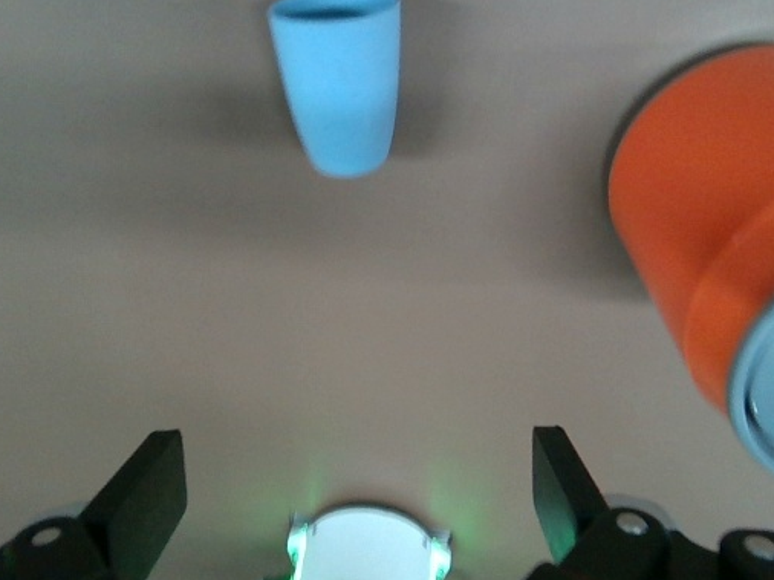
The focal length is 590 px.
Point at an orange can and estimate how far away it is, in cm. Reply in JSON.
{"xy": [747, 173], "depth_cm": 28.1}
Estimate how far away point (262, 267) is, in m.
0.49
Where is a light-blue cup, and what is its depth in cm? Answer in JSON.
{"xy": [335, 34], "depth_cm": 32.6}
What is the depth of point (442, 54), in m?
0.39
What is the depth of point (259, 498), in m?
0.66
